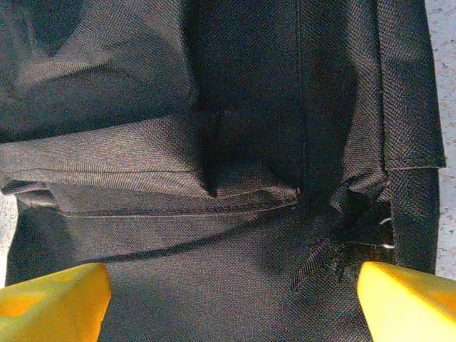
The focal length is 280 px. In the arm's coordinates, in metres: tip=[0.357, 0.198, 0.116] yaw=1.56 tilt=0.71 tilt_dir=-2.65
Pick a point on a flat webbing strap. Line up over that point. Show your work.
Flat webbing strap: pixel (313, 265)
Going straight down, the gripper lands at: (269, 257)
Gap right in the image ≈ 0.020 m
Gap up in the image ≈ -0.003 m
Image right, in the arm's axes = (cos(yaw), sin(yaw)) = (cos(1.56), sin(1.56)) = (0.011, 1.000)
Image up, in the arm's axes = (-sin(yaw), cos(yaw)) = (-1.000, 0.011)
Move = gap right × image right + gap up × image up = 0.020 × (0.011, 1.000) + (-0.003) × (-1.000, 0.011) = (0.003, 0.020) m
New position = tip + move = (0.357, 0.198) + (0.003, 0.020) = (0.360, 0.218) m
Length of the move = √(0.003² + 0.020²) = 0.02022 m
Lined up already (within 0.02 m)? 0.02022 ≥ 0.02, so no
